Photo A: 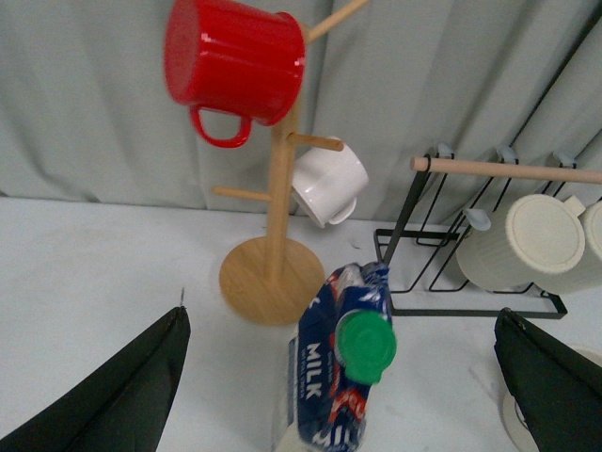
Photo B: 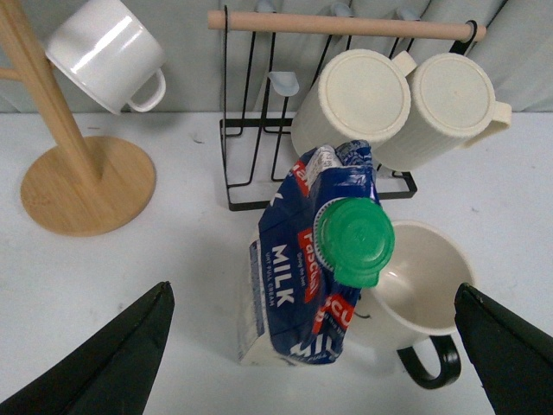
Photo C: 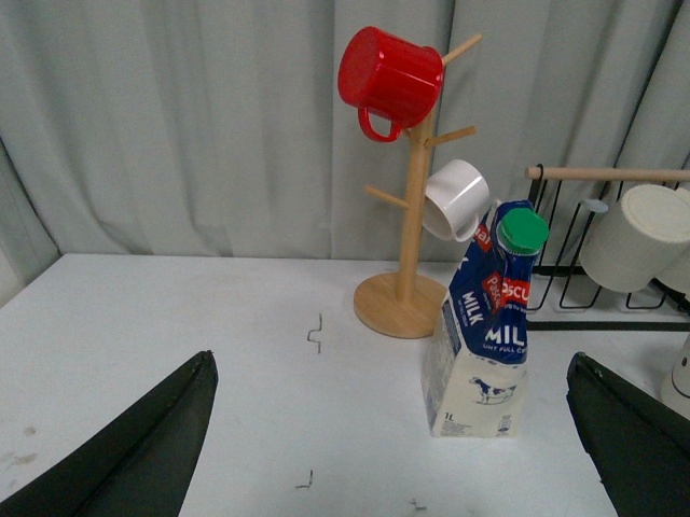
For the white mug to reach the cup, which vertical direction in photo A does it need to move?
Up
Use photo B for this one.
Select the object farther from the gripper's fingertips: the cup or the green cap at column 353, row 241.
The cup
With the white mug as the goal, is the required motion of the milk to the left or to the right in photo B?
Left
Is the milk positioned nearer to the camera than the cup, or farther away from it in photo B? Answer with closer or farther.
Closer
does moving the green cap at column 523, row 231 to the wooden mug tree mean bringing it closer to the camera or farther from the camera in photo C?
Farther
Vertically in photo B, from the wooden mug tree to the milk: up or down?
Down
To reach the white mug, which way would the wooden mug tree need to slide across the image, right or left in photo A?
Right
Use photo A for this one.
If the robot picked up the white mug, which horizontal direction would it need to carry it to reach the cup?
Left
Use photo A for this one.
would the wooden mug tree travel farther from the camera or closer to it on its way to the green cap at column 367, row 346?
Closer
